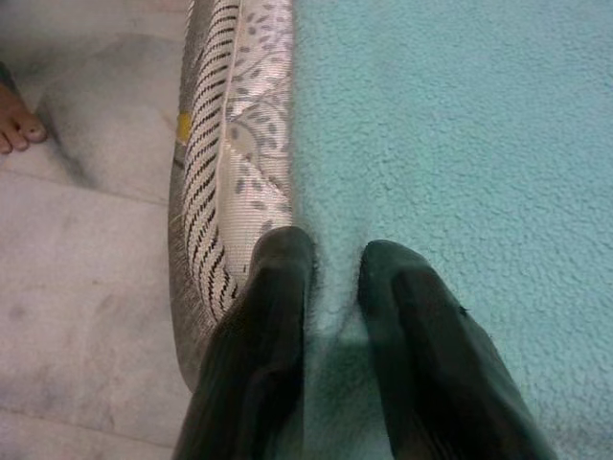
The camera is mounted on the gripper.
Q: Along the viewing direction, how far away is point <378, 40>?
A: Around 12.6 cm.
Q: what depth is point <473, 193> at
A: The depth is 11.0 cm.
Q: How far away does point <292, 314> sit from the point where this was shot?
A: Around 6.5 cm.
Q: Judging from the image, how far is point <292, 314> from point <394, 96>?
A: Looks like 8.3 cm.
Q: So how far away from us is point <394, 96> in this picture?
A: The depth is 11.9 cm.
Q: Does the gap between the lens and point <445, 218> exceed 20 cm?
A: No.
